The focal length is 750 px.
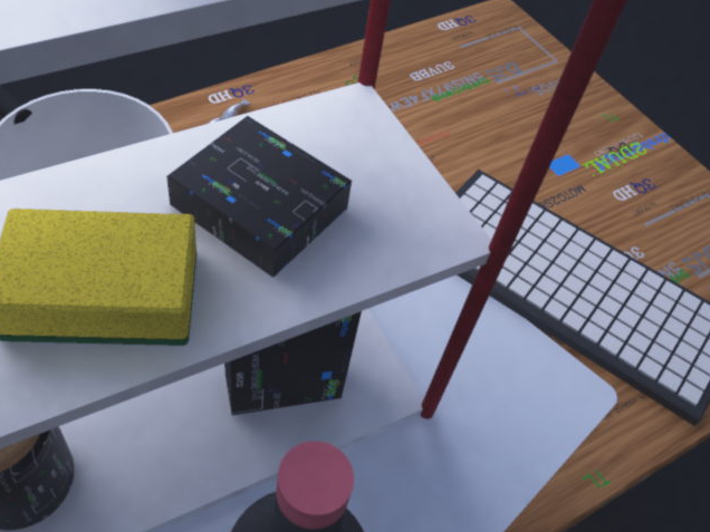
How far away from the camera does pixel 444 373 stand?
585 millimetres

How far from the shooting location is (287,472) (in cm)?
29.4

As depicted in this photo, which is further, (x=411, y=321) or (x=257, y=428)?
(x=411, y=321)

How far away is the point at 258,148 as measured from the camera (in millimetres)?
462

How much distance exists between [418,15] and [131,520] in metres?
1.78

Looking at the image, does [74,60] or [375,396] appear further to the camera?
[375,396]

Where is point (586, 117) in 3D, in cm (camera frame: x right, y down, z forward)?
(27.4, -17.6, 91.4)

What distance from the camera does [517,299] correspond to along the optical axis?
2.364 feet

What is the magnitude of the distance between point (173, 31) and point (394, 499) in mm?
460

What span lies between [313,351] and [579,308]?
289 mm

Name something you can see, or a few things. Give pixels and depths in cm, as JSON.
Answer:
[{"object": "keyboard", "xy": [608, 305], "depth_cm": 72.6}, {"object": "sponge", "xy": [93, 278], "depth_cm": 38.2}, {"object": "box", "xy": [259, 194], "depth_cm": 44.0}]

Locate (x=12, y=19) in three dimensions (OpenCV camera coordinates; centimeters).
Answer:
(-10.2, -7.3, 21.8)

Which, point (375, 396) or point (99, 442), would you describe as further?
point (375, 396)

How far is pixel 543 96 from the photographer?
929mm

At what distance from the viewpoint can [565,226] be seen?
78.0 cm

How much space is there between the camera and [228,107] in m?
0.85

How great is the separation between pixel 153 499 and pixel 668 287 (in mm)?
514

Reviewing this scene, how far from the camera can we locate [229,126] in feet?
1.67
